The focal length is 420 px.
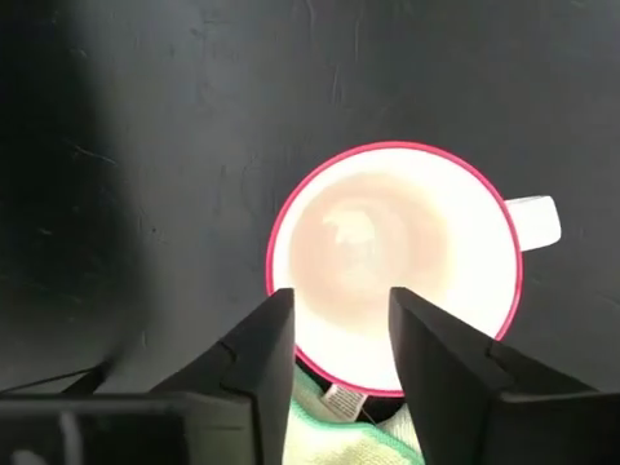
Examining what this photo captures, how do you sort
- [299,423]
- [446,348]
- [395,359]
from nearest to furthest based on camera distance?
[446,348]
[395,359]
[299,423]

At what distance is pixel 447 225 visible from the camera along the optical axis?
0.494ft

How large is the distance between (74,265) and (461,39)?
0.845 feet

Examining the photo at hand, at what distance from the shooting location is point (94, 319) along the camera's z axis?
0.237 metres

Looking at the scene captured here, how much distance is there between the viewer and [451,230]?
0.150 metres

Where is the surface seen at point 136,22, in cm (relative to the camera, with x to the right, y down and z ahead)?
(-9.9, -12.0, 23.7)

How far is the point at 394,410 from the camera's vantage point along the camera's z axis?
0.238m

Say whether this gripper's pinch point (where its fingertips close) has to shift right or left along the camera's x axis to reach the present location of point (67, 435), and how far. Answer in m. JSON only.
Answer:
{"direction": "left", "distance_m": 0.030}

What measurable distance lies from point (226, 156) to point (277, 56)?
0.211 feet

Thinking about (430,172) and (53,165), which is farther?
(53,165)

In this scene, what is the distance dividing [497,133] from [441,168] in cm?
12.4

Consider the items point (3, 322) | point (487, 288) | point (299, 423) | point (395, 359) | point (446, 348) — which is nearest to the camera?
point (446, 348)

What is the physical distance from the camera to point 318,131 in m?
0.239

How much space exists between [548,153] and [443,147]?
0.200ft

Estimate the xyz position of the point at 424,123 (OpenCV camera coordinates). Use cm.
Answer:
(6.5, -6.3, 24.0)

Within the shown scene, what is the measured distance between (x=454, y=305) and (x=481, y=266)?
0.017m

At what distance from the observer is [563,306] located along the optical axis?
0.242 m

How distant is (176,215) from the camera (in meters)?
0.238

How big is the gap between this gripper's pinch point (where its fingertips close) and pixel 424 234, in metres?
0.061

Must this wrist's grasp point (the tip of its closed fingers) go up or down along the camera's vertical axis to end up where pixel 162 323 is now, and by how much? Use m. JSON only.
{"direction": "down", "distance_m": 0.032}

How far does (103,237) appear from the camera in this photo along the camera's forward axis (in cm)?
23.7

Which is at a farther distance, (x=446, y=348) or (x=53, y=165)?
(x=53, y=165)

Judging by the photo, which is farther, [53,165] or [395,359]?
[53,165]

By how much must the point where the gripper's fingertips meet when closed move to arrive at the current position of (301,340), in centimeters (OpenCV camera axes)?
(-1.2, 1.5, 2.7)

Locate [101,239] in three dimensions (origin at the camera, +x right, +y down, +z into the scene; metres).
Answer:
(-0.119, 0.004, 0.237)

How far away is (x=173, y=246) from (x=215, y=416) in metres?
0.208

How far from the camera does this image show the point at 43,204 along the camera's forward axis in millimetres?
236
